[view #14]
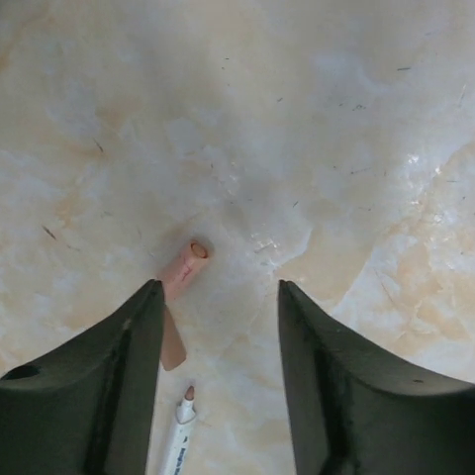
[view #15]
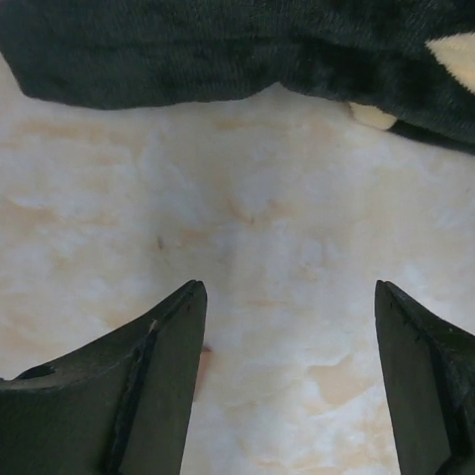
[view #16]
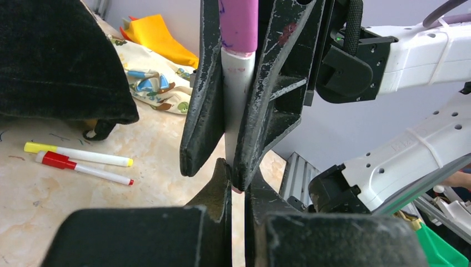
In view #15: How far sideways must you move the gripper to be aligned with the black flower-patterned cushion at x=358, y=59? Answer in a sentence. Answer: With respect to the gripper tips, the lateral displacement of the black flower-patterned cushion at x=358, y=59 is 3.1cm right.
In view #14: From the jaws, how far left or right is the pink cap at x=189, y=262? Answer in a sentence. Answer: Measured left/right from the fingertips, the pink cap at x=189, y=262 sits 1.4cm left.
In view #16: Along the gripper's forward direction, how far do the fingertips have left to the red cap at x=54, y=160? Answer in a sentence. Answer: The along-axis distance from the fingertips to the red cap at x=54, y=160 works out to 7.5cm.
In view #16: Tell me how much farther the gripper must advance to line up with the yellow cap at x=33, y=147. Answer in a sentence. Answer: Projected onto the approach axis, the distance from the fingertips to the yellow cap at x=33, y=147 comes to 8.6cm.
